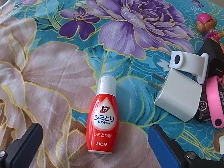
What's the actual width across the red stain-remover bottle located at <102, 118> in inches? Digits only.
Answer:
1.1
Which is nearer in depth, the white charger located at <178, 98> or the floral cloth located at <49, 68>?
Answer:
white charger
